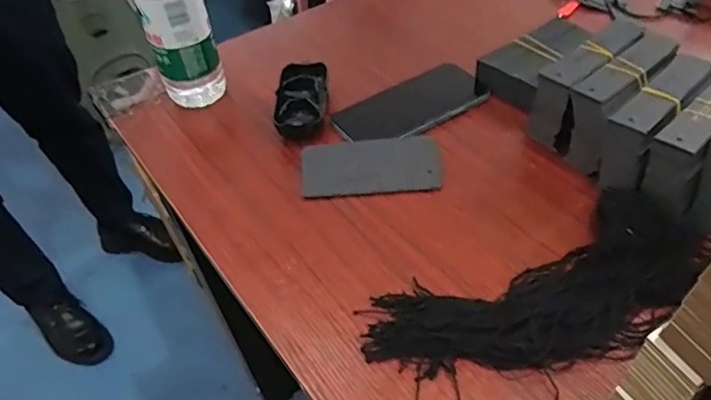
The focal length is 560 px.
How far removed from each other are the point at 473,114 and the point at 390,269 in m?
0.215

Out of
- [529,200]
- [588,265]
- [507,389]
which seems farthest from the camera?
[529,200]

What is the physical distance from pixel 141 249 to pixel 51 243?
0.794ft

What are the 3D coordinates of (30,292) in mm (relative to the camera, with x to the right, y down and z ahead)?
(-696, 200, 1240)

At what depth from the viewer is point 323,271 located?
0.448 metres

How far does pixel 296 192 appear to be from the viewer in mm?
512

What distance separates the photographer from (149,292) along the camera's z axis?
4.548 ft

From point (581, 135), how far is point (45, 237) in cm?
141.6

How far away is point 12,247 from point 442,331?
118.0 cm

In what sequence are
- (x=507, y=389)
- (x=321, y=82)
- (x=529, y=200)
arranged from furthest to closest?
(x=321, y=82), (x=529, y=200), (x=507, y=389)

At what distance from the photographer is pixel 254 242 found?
0.472 m

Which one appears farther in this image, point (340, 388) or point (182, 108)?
point (182, 108)

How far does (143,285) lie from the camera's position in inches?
55.29

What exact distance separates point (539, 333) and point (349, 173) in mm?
227

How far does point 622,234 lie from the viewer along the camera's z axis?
1.347ft

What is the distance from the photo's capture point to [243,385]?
3.799 ft

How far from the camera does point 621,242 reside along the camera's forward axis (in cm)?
40.7

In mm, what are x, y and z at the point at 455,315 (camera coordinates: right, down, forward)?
(70, 81, 388)

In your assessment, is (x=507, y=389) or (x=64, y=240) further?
(x=64, y=240)

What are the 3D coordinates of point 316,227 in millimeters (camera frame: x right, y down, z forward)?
(-33, 24, 486)

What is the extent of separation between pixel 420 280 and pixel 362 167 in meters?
0.136

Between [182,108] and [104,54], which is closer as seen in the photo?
[182,108]

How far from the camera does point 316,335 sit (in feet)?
1.322
